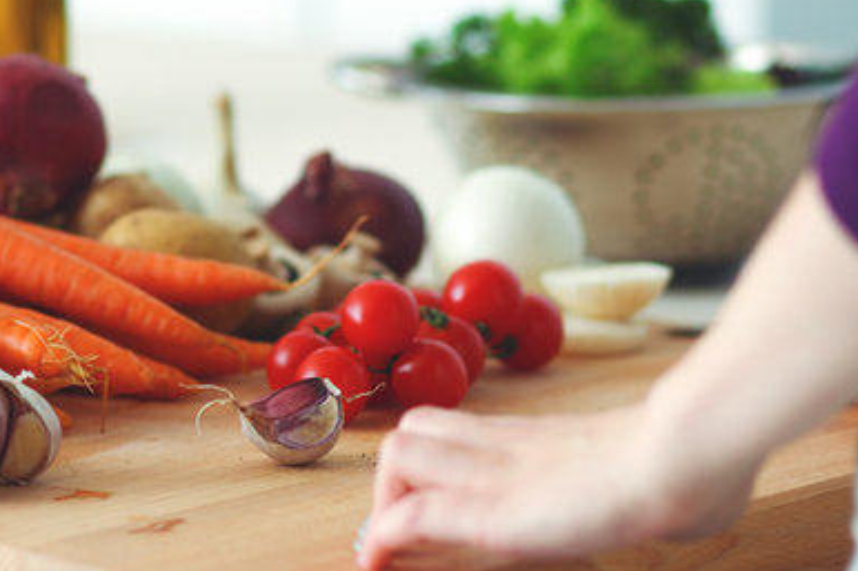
Compute the depth of the spot at (727, 143) in camera coordinates. Answer in m. 1.25 metres
How far apart are the metal bowl near (641, 149) and the carrot bunch near (45, 289) in real space, point to point (m)? 0.33 metres
Camera-to-carrot bunch near (45, 289) range (m)? 1.05 metres
What depth does the camera see the metal bowl near (641, 149) at (m)? 1.25 metres
Depth to the spot at (592, 129), please. Answer in m. 1.25 metres
Which sits in front relative to the camera, the spot at (641, 176) or the spot at (499, 492)? the spot at (499, 492)
